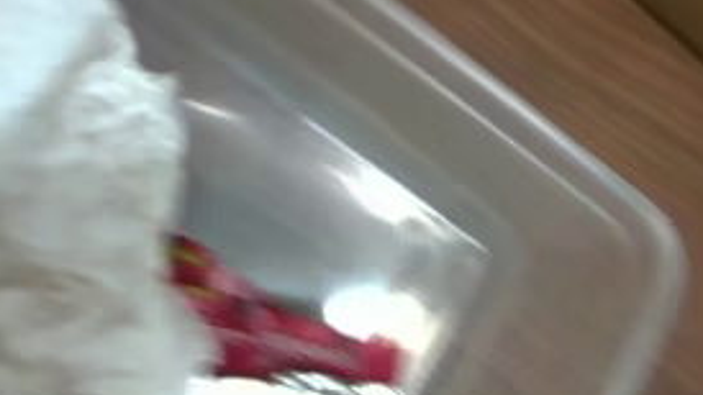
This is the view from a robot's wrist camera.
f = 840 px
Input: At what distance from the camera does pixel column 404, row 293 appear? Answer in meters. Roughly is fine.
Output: about 0.32 m
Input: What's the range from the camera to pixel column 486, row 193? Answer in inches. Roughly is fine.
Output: about 13 in
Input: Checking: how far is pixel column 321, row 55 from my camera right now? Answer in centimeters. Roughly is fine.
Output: about 32 cm
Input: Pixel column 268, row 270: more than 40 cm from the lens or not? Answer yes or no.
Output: no
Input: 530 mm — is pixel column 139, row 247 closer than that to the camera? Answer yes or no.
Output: yes
